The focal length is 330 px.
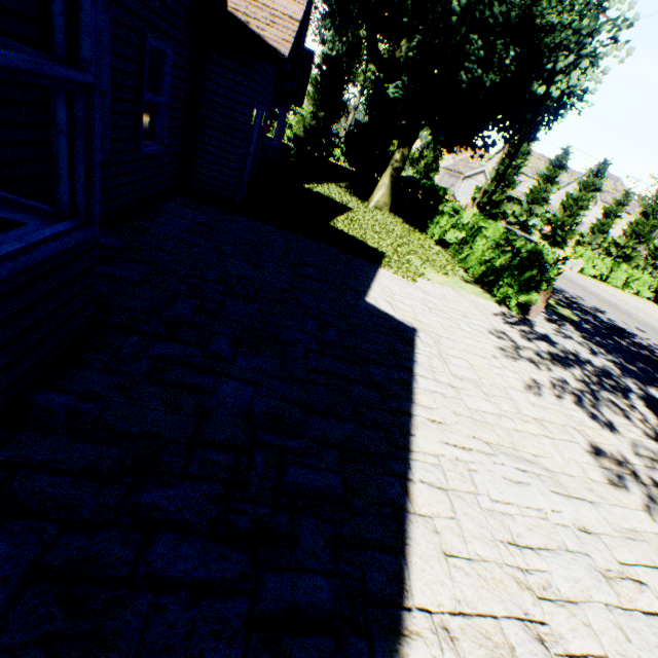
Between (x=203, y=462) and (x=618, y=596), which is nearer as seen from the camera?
(x=203, y=462)

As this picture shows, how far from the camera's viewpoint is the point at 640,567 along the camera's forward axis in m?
3.05

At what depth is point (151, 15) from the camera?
4680 mm

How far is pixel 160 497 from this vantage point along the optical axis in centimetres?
212

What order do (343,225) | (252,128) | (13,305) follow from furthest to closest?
(343,225), (252,128), (13,305)

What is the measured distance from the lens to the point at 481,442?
379 cm

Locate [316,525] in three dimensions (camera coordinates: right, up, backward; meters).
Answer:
(-0.09, -1.39, -2.32)

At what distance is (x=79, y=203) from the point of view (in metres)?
2.49

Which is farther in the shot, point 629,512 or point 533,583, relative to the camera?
point 629,512

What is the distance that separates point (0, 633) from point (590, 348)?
11.2 meters

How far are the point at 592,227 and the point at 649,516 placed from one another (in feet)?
183

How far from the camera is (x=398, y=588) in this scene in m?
2.17

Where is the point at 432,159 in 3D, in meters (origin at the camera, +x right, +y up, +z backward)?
(16.86, 27.60, -53.69)

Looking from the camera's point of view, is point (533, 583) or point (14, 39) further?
point (14, 39)

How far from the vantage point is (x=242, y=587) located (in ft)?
6.17

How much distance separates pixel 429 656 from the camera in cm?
192

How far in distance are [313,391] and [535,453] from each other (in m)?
2.83

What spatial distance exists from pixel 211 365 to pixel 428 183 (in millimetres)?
64911

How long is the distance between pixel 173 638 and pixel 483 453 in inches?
126

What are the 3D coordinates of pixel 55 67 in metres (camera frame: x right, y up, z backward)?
(-1.51, 1.44, -1.81)

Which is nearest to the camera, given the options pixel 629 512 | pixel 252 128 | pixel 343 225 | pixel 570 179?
pixel 629 512

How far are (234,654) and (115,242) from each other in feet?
16.1

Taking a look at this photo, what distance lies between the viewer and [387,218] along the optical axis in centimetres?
1597
